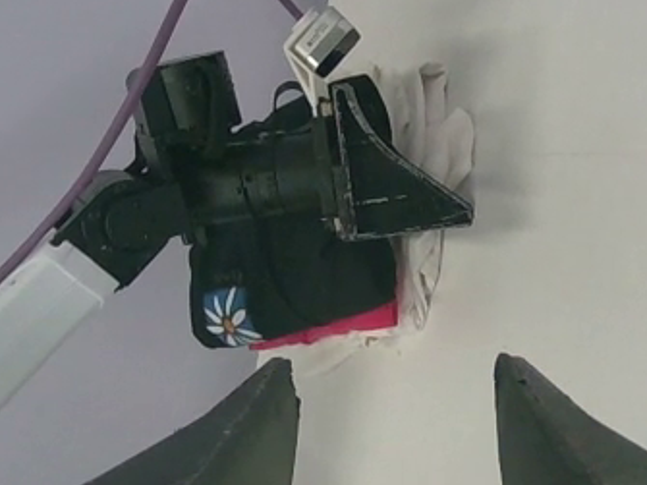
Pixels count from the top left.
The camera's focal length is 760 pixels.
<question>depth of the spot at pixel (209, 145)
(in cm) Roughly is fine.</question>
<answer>53 centimeters</answer>
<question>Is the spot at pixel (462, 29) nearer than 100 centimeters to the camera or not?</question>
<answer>yes</answer>
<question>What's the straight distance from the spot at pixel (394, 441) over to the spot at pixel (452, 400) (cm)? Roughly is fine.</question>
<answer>8 centimeters</answer>
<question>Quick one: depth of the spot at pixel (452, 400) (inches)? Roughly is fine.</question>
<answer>22 inches</answer>
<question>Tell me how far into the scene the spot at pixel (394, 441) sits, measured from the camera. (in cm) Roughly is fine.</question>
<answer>63 centimeters</answer>
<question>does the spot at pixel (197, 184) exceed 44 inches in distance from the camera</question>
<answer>no</answer>
